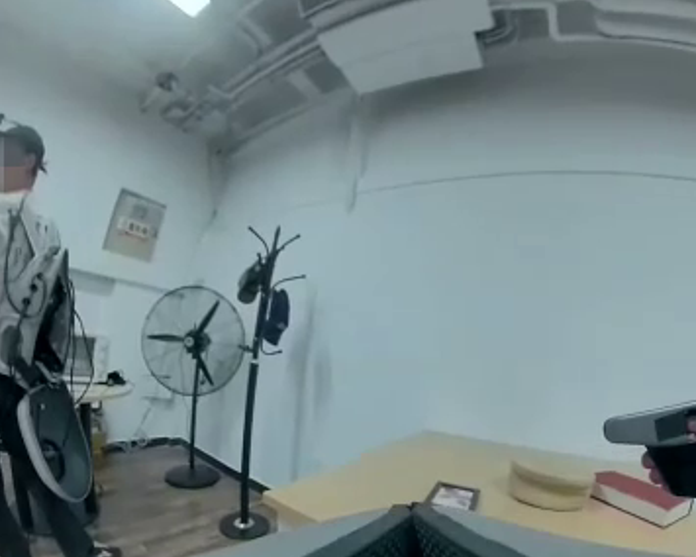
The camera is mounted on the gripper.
Q: Now determine: the spot at pixel 447,454 or the spot at pixel 471,136, which is farther from the camera? Reply in plain English.
A: Between the spot at pixel 447,454 and the spot at pixel 471,136, the greater distance from the camera belongs to the spot at pixel 471,136.
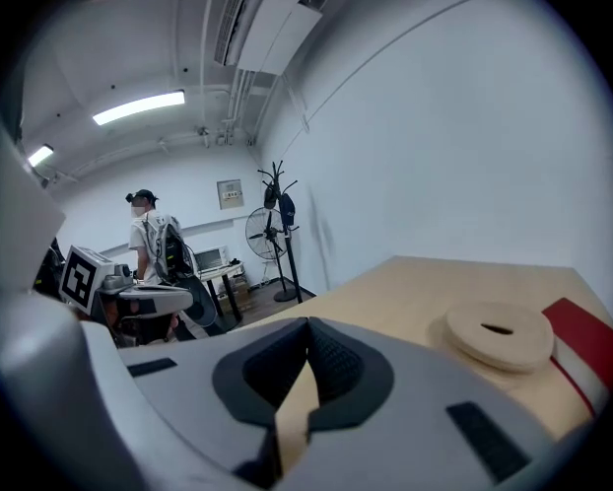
Q: Now determine: the spot at pixel 443,198 or the spot at pixel 332,156, which is farther from the camera? Reply in plain English.
A: Between the spot at pixel 443,198 and the spot at pixel 332,156, the greater distance from the camera belongs to the spot at pixel 332,156.
